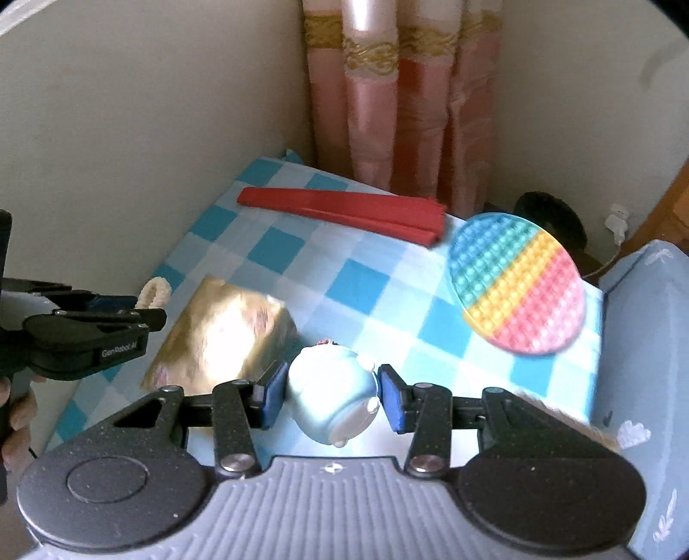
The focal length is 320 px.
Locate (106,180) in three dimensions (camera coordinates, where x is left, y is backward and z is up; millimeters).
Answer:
(235, -253, 118)

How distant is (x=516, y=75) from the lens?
625 millimetres

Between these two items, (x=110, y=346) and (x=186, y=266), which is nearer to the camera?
(x=110, y=346)

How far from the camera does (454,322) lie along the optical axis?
0.322 m

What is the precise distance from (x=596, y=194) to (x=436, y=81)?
30.70 inches

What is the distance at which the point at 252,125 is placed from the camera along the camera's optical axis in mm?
420

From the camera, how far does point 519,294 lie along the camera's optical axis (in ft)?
1.063

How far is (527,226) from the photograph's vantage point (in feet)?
1.210

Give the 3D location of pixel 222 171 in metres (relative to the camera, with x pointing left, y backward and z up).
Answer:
(0.160, -0.411, 0.175)

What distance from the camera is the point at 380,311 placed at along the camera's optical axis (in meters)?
0.332

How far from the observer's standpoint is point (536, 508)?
40 mm

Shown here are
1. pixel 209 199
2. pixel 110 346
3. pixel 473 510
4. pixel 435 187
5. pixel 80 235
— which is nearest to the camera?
pixel 473 510

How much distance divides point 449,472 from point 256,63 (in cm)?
48.6

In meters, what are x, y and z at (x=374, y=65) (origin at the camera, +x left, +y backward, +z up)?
(-0.048, -0.317, 0.281)

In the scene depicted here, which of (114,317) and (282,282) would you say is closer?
(114,317)

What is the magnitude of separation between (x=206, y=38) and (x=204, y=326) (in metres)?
0.328

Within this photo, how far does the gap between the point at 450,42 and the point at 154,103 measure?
0.395 metres

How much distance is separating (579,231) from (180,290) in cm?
102.2

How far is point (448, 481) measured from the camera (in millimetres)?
57

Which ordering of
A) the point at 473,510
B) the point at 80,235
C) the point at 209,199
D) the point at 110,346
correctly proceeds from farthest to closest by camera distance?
1. the point at 209,199
2. the point at 80,235
3. the point at 110,346
4. the point at 473,510

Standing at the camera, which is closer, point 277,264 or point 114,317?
point 114,317

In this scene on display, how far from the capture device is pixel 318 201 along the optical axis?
0.393 m

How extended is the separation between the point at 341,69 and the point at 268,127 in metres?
0.150
